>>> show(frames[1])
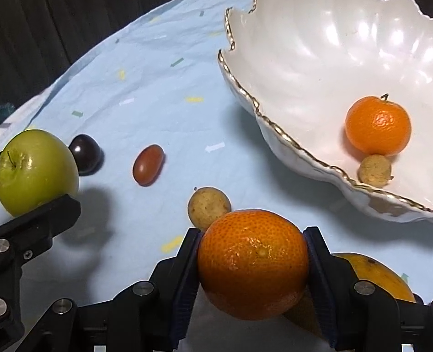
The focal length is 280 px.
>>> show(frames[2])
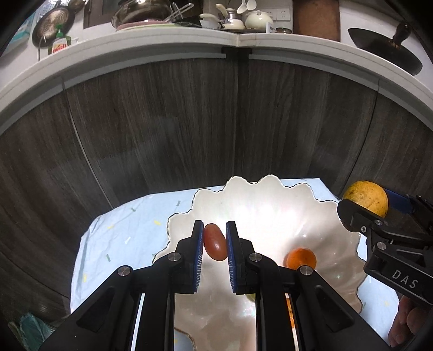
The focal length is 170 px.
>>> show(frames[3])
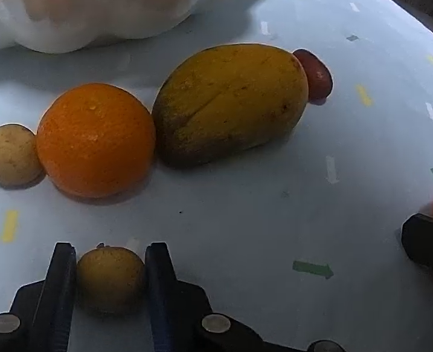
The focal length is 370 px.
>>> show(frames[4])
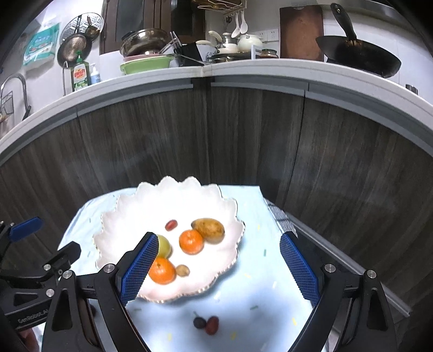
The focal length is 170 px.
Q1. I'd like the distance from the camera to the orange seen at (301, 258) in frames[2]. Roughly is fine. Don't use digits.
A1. Nineteen centimetres

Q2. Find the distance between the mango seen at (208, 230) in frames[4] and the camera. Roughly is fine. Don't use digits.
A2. Twenty-nine centimetres

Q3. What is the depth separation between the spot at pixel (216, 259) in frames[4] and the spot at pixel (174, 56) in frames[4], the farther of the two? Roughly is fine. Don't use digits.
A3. Thirty-four centimetres

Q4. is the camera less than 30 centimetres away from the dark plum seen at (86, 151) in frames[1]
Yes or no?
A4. Yes

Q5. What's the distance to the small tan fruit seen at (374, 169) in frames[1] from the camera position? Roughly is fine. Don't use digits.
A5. Sixteen centimetres

